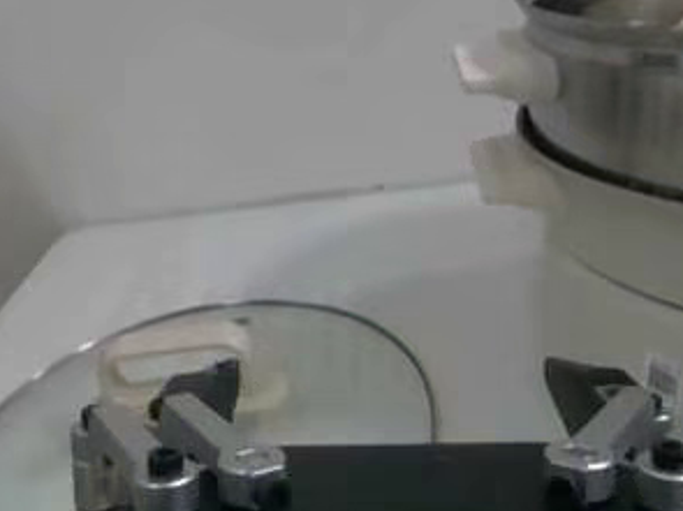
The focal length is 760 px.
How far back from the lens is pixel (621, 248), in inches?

Roughly 14.0 inches

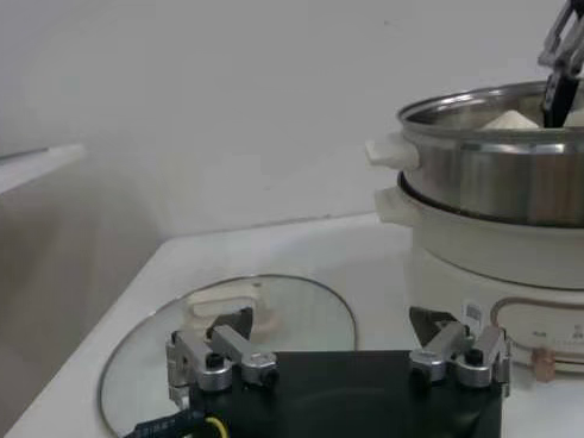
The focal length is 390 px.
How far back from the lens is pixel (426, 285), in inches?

Roughly 16.0 inches

